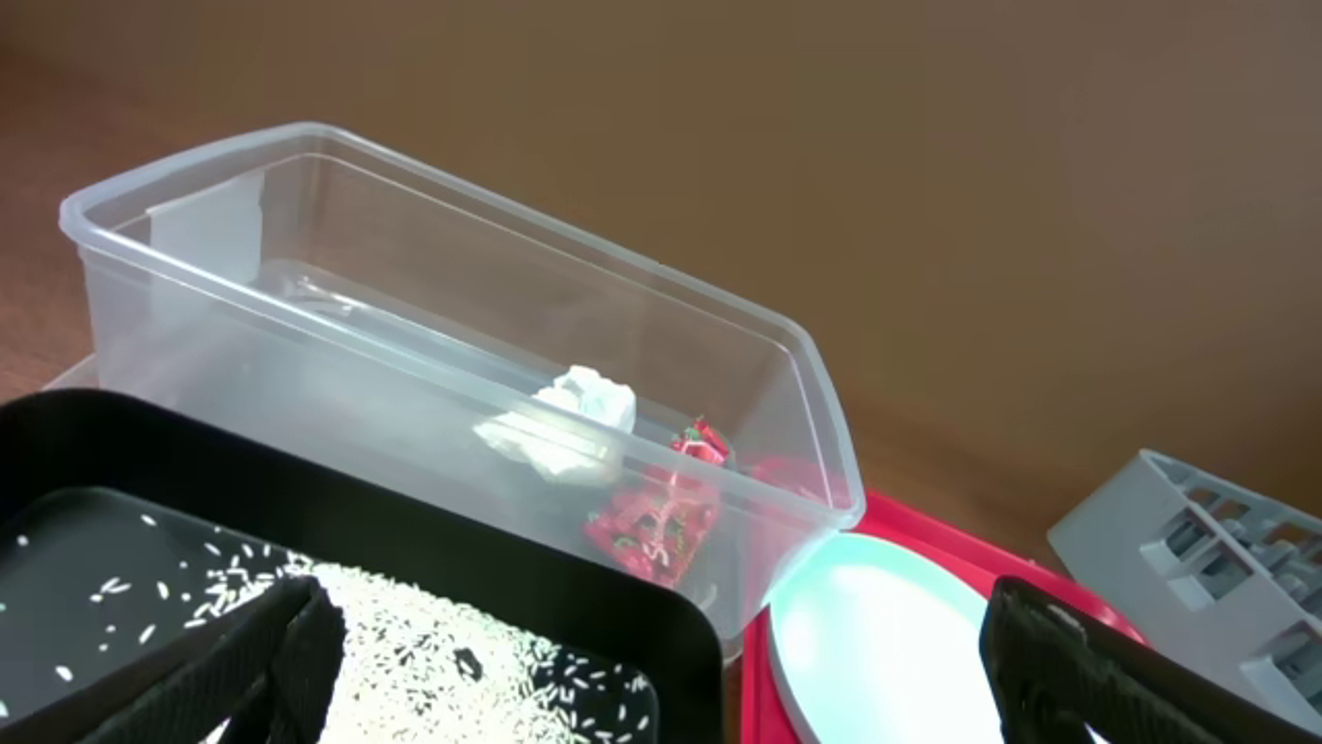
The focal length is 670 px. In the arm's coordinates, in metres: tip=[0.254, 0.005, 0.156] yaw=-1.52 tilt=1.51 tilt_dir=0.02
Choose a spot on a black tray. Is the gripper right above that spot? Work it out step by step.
Black tray: at (108, 461)
Spot straight below the gripper: below the image
Error right in the image ≈ -0.162 m
Error up in the image ≈ 0.136 m
Image right, in the arm's axes = (cos(yaw), sin(yaw)) = (cos(-1.52), sin(-1.52)) = (0.051, -0.999)
Image up, in the arm's axes = (-sin(yaw), cos(yaw)) = (0.999, 0.051)
Move = error right × image right + error up × image up = -0.162 × (0.051, -0.999) + 0.136 × (0.999, 0.051) = (0.128, 0.169) m
Goal = tip + move = (0.254, 0.005) + (0.128, 0.169) = (0.382, 0.174) m
Distance to move = √(0.128² + 0.169²) = 0.212 m
Lined up (within 0.02 m)? 0.212 ≥ 0.02, so no
